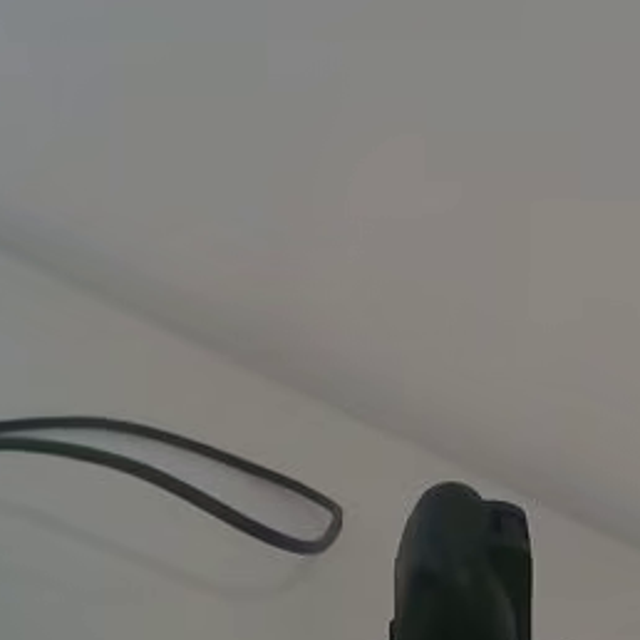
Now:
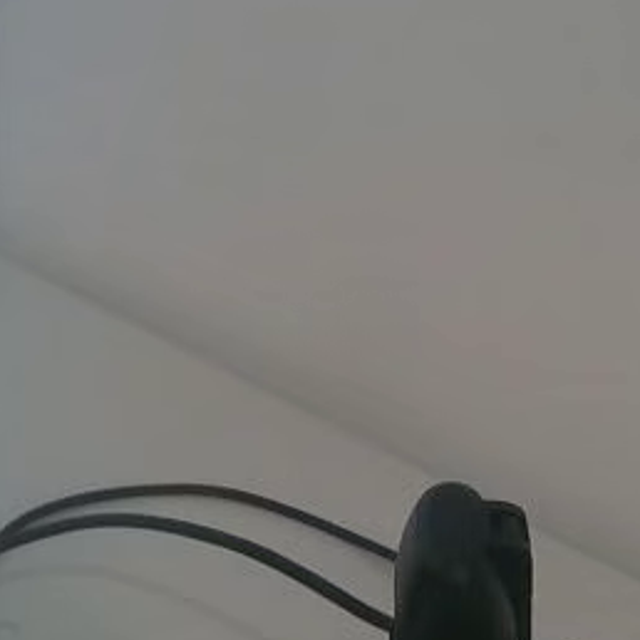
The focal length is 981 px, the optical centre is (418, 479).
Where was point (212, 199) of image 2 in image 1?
[106, 131]
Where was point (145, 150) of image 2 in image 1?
[34, 79]
